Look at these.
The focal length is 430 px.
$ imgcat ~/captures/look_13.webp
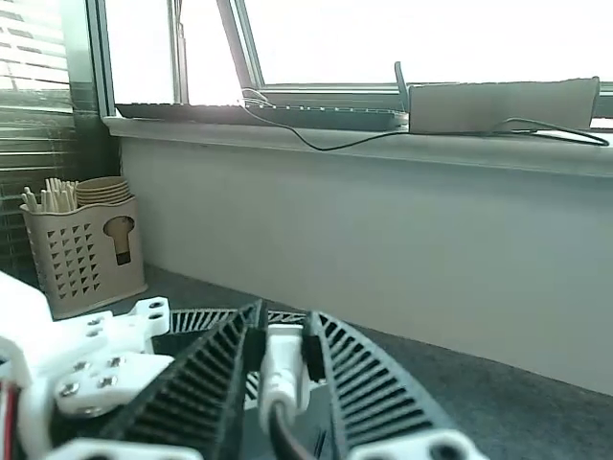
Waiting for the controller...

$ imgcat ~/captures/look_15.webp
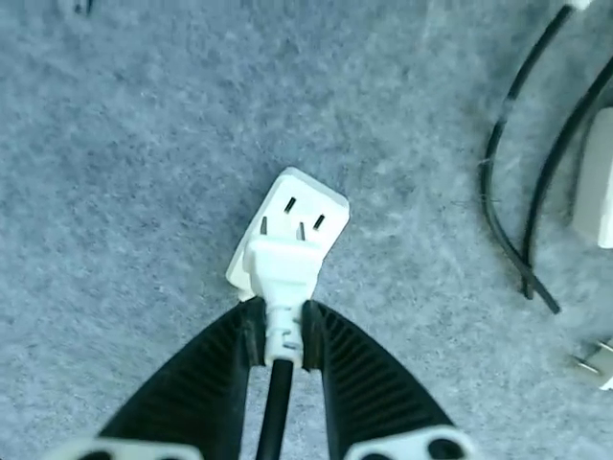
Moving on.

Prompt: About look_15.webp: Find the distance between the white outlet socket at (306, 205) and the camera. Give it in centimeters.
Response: Close to 14.8 centimeters.

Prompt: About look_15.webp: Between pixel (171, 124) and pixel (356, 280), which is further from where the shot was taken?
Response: Pixel (356, 280) is further away.

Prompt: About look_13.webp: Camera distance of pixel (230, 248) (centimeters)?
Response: About 72.4 centimeters from the camera.

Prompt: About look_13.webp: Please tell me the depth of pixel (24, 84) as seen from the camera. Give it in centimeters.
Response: Maybe 63.4 centimeters.

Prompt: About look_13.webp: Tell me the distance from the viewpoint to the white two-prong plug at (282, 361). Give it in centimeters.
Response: Maybe 11.0 centimeters.

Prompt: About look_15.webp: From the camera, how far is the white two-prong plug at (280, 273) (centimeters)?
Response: The white two-prong plug at (280, 273) sits about 13.3 centimeters away.

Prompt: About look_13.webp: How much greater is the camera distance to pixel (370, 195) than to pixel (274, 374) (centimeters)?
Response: 47.1 centimeters.

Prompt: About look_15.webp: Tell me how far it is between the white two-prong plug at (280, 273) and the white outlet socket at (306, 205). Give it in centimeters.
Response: approx 2.8 centimeters

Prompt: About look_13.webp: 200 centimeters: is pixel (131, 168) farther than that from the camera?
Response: no

